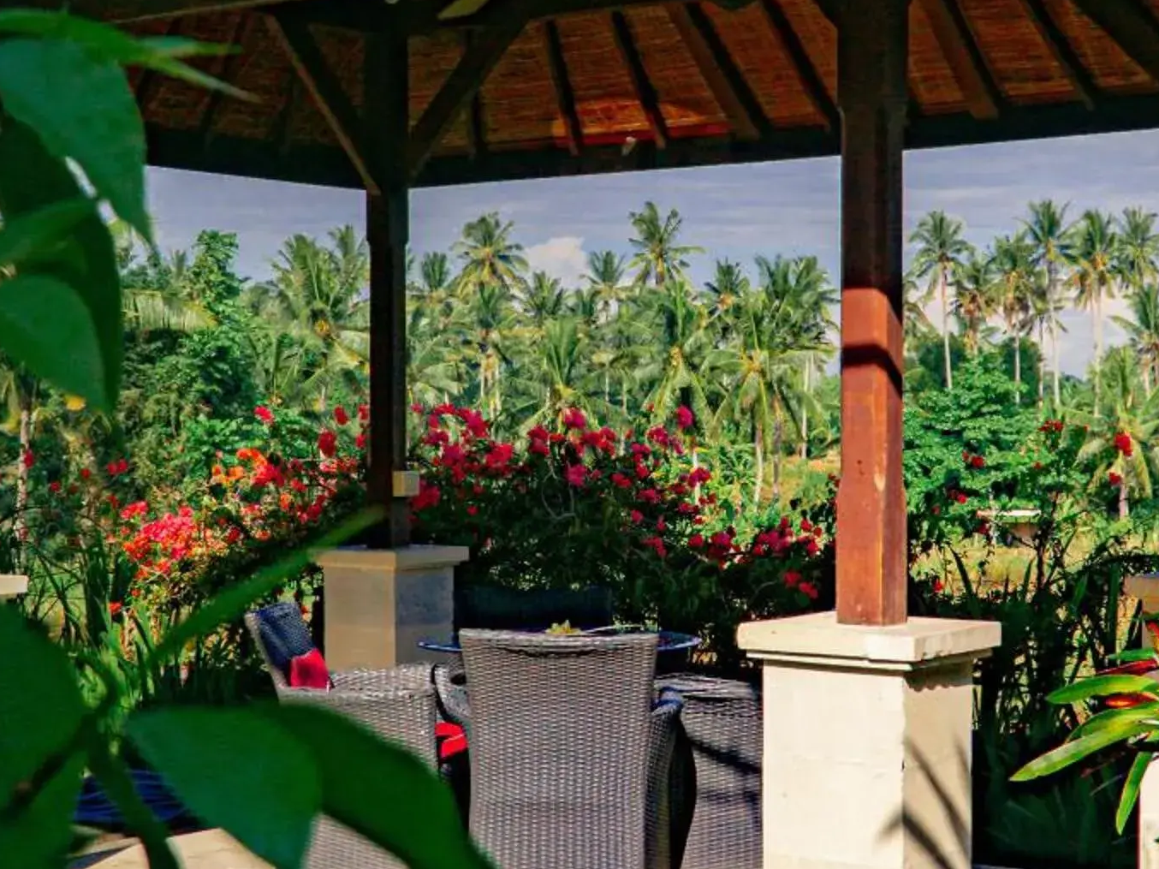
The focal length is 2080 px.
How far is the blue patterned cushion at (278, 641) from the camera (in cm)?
752.3
